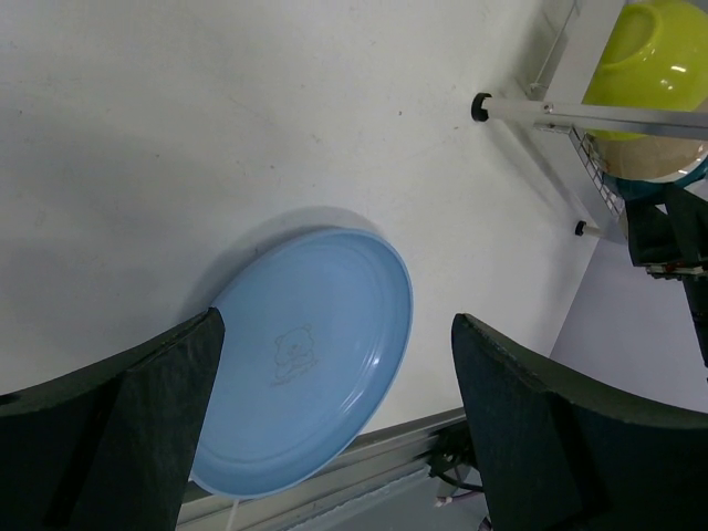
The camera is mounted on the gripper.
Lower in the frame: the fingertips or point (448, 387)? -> point (448, 387)
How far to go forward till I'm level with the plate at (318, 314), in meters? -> 0.092 meters
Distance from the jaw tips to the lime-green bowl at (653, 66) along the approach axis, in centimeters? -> 22.5 centimeters
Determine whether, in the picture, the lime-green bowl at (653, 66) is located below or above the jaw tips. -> above
